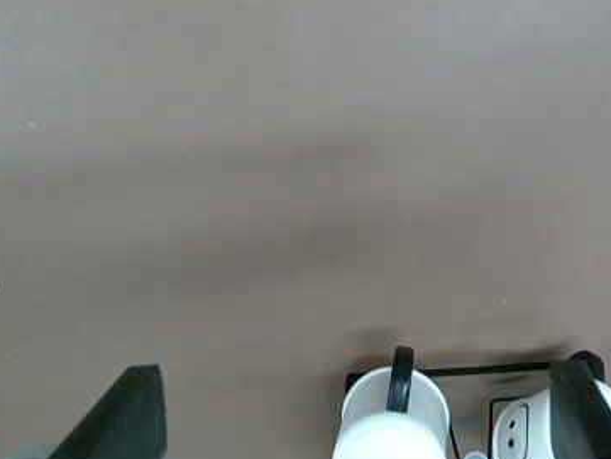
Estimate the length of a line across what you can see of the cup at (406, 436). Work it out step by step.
True span ≈ 8.4 cm
Opposite edges: (339, 432), (445, 439)
Span in the image = √((445 - 339)² + (439 - 432)²) = 106 px
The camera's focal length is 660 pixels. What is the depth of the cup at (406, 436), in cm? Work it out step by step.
Distance = focal length × true span / span in the image = 660 × 8.4 / 106 = 52.3 cm
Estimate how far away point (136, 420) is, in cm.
13.3
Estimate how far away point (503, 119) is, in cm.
60.1
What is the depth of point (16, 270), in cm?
64.3
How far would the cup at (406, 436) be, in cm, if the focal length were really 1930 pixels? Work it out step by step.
Distance = focal length × true span / span in the image = 1930 × 8.4 / 106 = 152.9 cm
